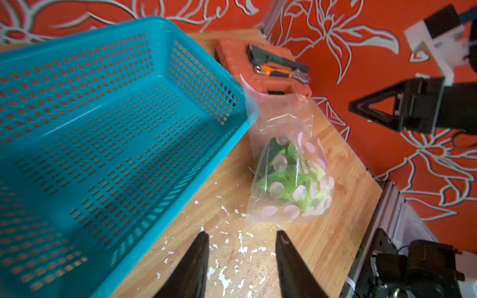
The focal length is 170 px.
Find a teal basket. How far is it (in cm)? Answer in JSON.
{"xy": [125, 119], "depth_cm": 31.1}
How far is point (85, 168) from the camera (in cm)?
25.8
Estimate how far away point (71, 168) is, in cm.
25.1
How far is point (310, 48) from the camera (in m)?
0.618
